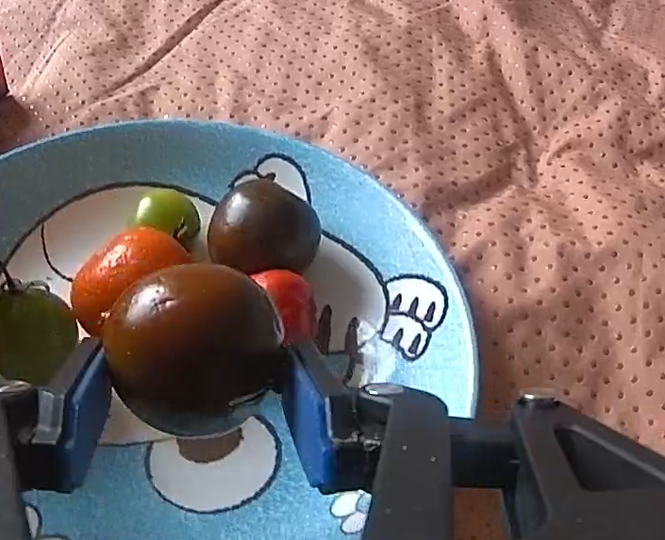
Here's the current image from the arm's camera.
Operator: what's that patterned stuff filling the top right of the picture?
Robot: pinkish dotted cloth
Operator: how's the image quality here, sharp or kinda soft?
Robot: a bit soft and grainy
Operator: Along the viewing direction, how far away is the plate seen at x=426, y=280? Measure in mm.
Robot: 221mm
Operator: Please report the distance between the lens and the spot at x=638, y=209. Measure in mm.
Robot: 249mm
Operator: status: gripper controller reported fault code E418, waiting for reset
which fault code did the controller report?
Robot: E418
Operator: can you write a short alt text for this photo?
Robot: a gripper closes around a dark tomato on a blue cartoon plate with other colourful tomatoes.
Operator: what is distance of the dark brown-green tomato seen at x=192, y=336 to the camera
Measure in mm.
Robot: 125mm
